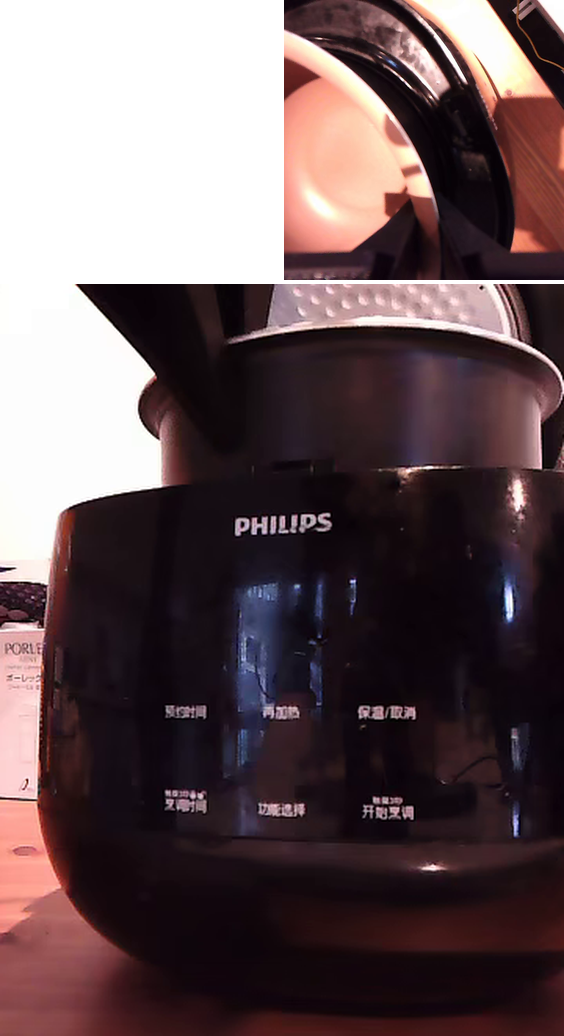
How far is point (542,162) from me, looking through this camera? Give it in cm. Close to 29.1 centimeters.
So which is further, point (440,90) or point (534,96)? Point (534,96) is the more distant one.
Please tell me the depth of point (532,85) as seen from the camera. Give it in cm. I'd say 27.6 centimeters.
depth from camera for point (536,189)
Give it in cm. The depth is 29.7 centimeters.
